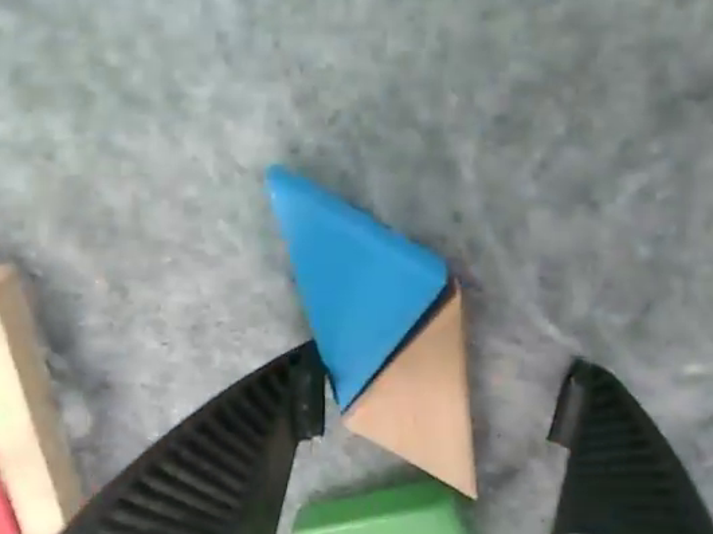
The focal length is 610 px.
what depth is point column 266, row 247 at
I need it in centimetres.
About 10.9 cm.

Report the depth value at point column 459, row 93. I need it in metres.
About 0.097 m.

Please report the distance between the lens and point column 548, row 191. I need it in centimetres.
About 10.3 cm.

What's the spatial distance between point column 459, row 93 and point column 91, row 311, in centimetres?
About 7.8 cm.

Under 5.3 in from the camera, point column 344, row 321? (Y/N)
Y.

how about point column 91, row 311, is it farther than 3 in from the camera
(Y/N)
Y.

